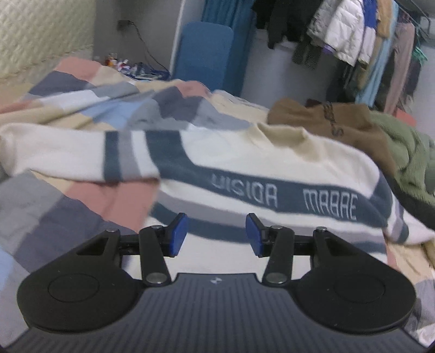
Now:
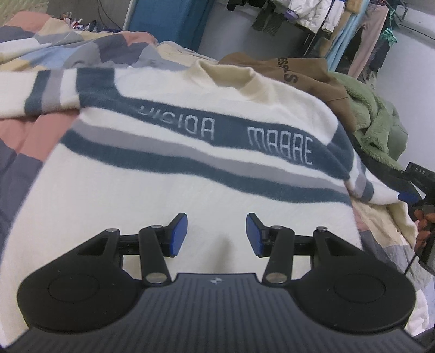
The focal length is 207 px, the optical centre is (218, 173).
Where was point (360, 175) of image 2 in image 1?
[397, 220]
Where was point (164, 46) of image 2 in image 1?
[217, 97]
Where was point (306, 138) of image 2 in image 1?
[352, 196]
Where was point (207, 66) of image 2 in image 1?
[264, 128]
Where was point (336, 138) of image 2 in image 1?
[377, 188]
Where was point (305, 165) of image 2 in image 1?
[350, 221]
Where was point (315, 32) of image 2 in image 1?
[353, 64]
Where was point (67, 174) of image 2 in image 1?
hidden
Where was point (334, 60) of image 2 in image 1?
[372, 90]
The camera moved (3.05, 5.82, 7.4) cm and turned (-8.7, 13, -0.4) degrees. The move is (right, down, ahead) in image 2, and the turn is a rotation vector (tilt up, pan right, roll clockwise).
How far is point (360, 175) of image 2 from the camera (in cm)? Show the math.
Match in image 1: (397, 220)
Lens distortion: too large to triangulate
Depth by eye ≈ 42.3 cm
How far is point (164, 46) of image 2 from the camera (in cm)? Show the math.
Match in image 1: (217, 97)
Lens distortion: too large to triangulate
Depth by eye ≈ 68.8 cm
